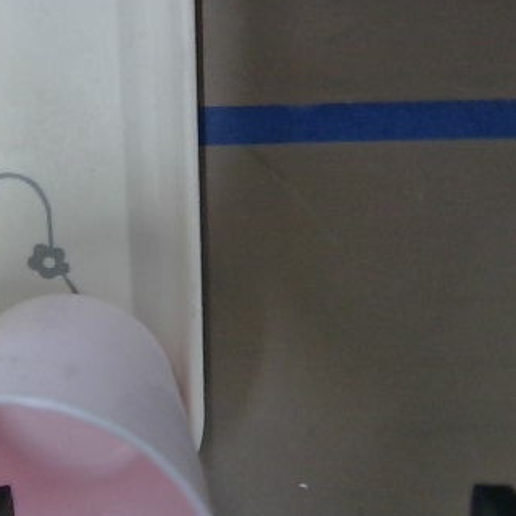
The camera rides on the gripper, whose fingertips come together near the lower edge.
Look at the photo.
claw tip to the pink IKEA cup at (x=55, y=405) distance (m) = 0.057
